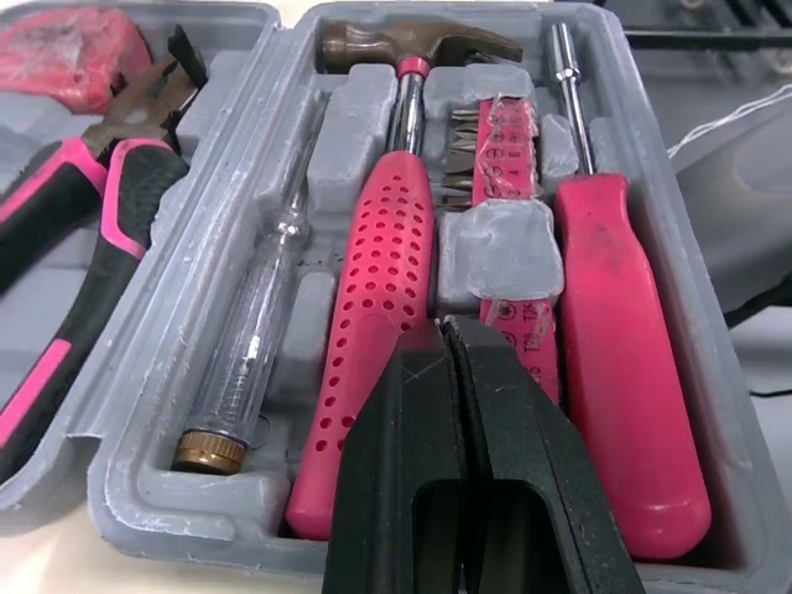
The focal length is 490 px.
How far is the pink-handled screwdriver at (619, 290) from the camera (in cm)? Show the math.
True span ≈ 2.0 cm
Edge pixels: (560, 304), (654, 282)
Apparent span = √((654 - 560)² + (304 - 282)²) = 97 px
Distance from the camera = focal length · true span / apparent span = 490 · 2.0 / 97 = 10.1 cm
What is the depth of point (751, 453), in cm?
8.5
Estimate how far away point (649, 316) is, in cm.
9.9
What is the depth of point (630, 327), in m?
0.098
